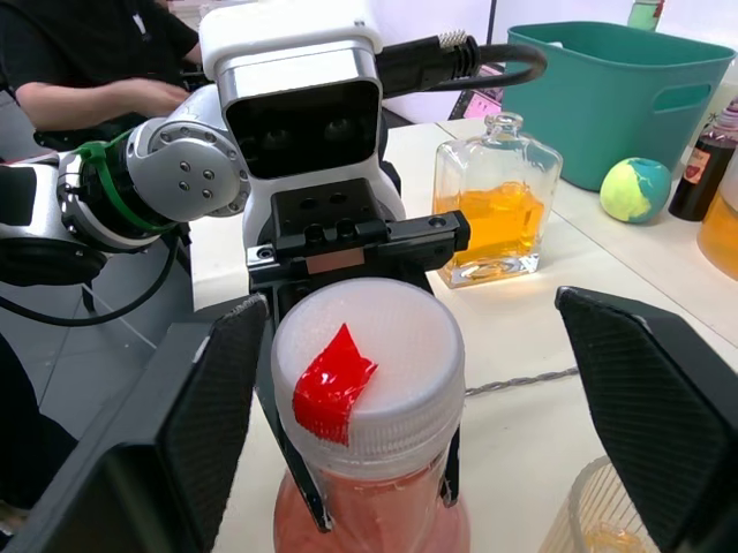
Query: i need the depth for the white cap located at (368, 360)
Tell me briefly.
Result: 81 millimeters.
Query: Compute the depth of pixel (429, 74) in camera coordinates. Tell me briefly.
Result: Roughly 160 millimeters.
Query: Depth estimate for pixel (620, 199), please. Answer in a sentence.
Result: Its depth is about 476 millimeters.
Query: What distance separates pixel (317, 379) from the camera? Tell me briefly.
Result: 76 millimeters or so.
Query: What's the straight distance from the white cap located at (368, 360) over to pixel (197, 92)? Tell me briefly.
Result: roughly 208 millimeters
